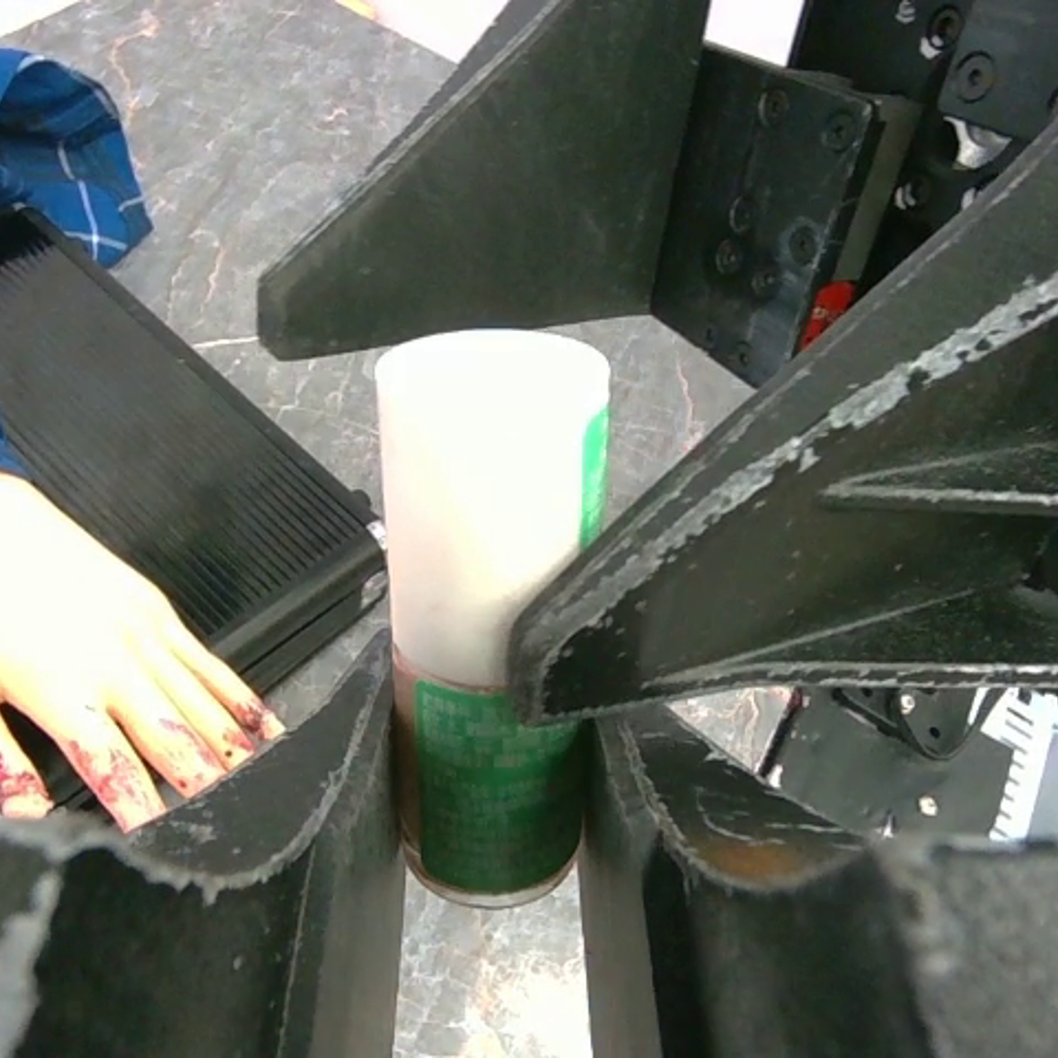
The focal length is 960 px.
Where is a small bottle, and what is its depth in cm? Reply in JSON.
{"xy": [490, 395], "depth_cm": 8.5}
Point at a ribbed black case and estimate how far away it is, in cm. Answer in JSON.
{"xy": [153, 450], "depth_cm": 43.5}
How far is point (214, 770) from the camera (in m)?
0.332
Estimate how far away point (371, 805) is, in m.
0.091
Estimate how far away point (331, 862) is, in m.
0.071
